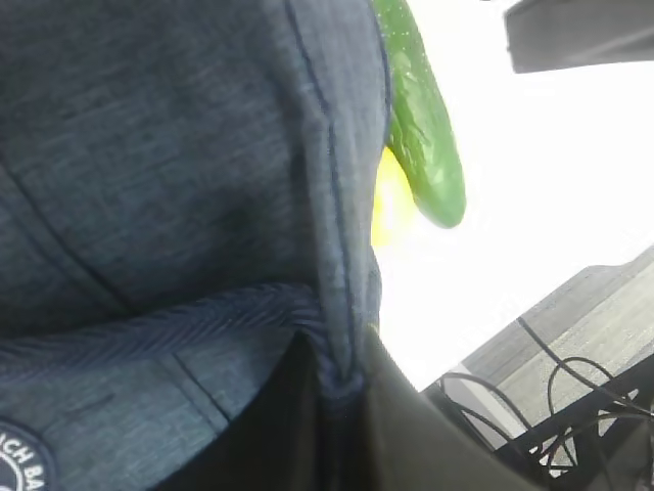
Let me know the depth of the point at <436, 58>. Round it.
~35cm
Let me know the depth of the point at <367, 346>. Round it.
~10cm
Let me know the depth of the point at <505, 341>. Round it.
~147cm
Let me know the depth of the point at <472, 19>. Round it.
~35cm
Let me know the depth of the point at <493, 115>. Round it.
~37cm
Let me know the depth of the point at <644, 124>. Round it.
~44cm
